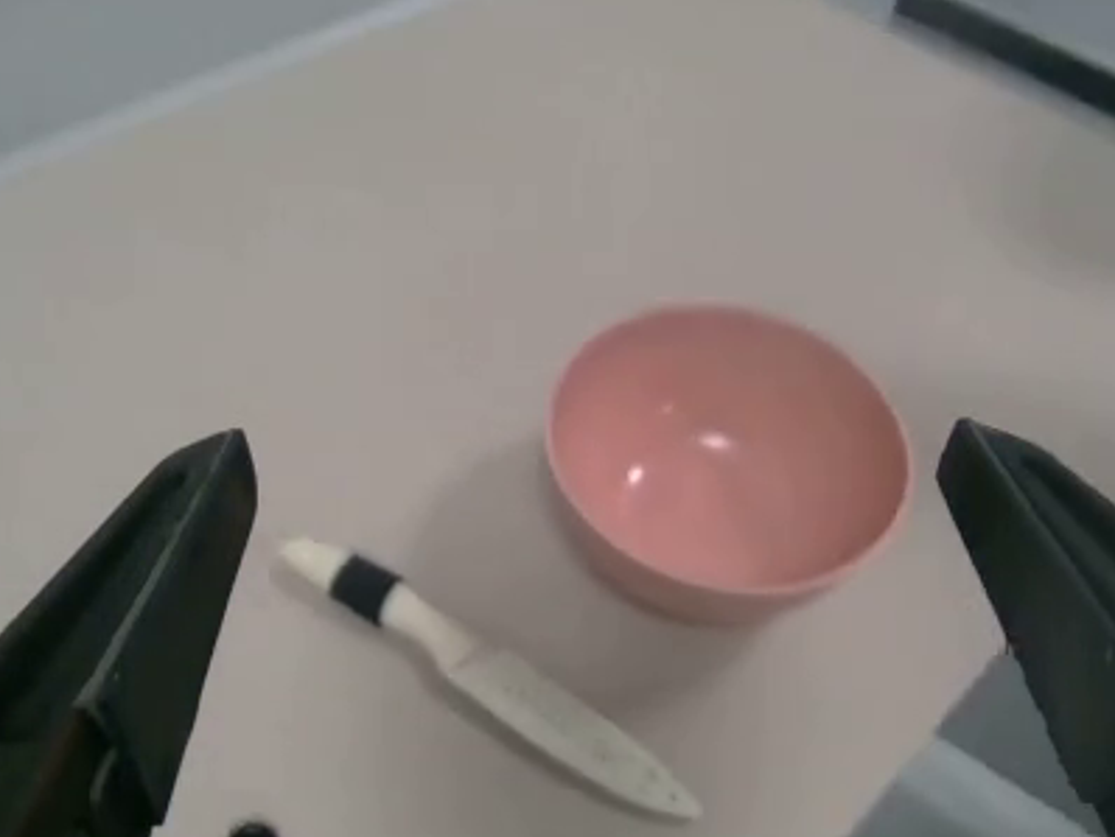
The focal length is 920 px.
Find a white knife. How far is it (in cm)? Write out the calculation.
Position in the image: (494, 692)
Endpoints: (294, 539), (687, 819)
Apparent size = √((687 - 294)² + (819 - 539)²) = 483 px
True size ≈ 20.2 cm
Distance from the camera = focal length × true size / apparent size = 920 × 20.2 / 483 = 38.5 cm
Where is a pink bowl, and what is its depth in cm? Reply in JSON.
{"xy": [729, 452], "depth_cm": 44.4}
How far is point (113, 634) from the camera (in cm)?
8.9
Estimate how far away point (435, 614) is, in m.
0.387
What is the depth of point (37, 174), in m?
0.580
